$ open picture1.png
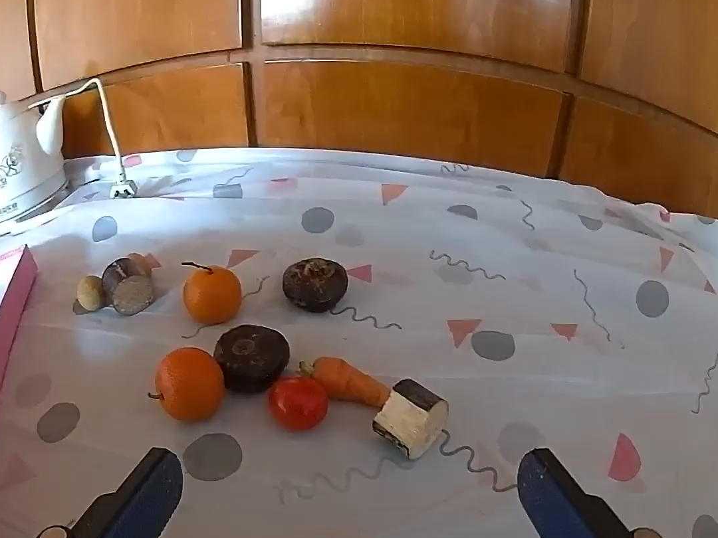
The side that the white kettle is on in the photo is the left.
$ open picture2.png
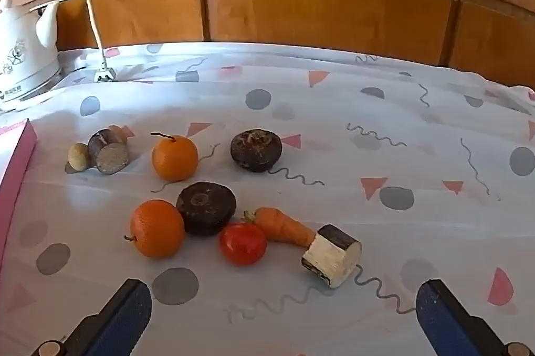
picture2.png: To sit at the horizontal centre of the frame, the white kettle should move right.
